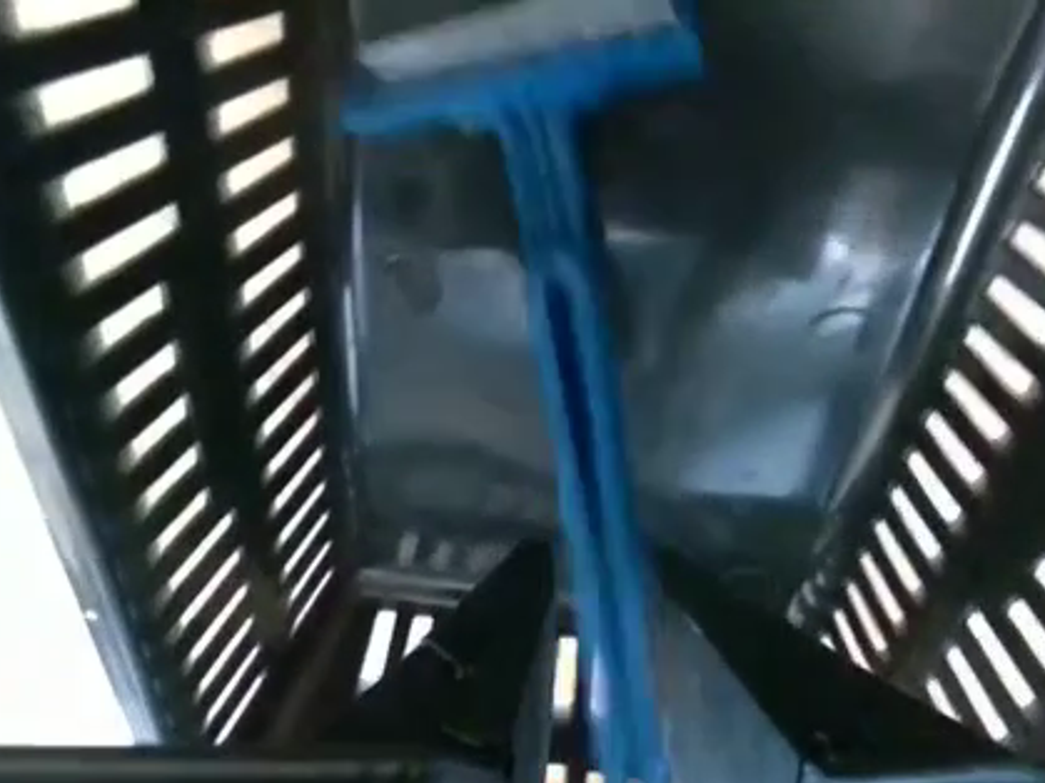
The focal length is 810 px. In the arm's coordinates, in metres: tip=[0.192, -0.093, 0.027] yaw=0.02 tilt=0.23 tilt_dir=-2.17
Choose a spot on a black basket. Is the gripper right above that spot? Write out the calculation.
Black basket: at (170, 375)
Where the gripper would land: (600, 568)
Gap right in the image ≈ -0.047 m
Gap up in the image ≈ 0.036 m
Image right, in the arm's axes = (cos(yaw), sin(yaw)) = (cos(0.02), sin(0.02)) = (1.000, 0.020)
Image up, in the arm's axes = (-sin(yaw), cos(yaw)) = (-0.020, 1.000)
Move = gap right × image right + gap up × image up = -0.047 × (1.000, 0.020) + 0.036 × (-0.020, 1.000) = (-0.048, 0.035) m
Target = tip + move = (0.192, -0.093) + (-0.048, 0.035) = (0.144, -0.058) m
Distance to move = √((-0.048)² + 0.035²) = 0.059 m
Lined up (within 0.02 m)? 0.059 ≥ 0.02, so no
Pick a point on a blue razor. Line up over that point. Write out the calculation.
Blue razor: at (557, 375)
Where the gripper would land: (600, 568)
Gap right in the image ≈ -0.007 m
Gap up in the image ≈ 0.027 m
Image right, in the arm's axes = (cos(yaw), sin(yaw)) = (cos(0.02), sin(0.02)) = (1.000, 0.020)
Image up, in the arm's axes = (-sin(yaw), cos(yaw)) = (-0.020, 1.000)
Move = gap right × image right + gap up × image up = -0.007 × (1.000, 0.020) + 0.027 × (-0.020, 1.000) = (-0.008, 0.027) m
Target = tip + move = (0.192, -0.093) + (-0.008, 0.027) = (0.184, -0.066) m
Distance to move = √((-0.008)² + 0.027²) = 0.028 m
Lined up to begin with (within 0.02 m)? 0.028 ≥ 0.02, so no
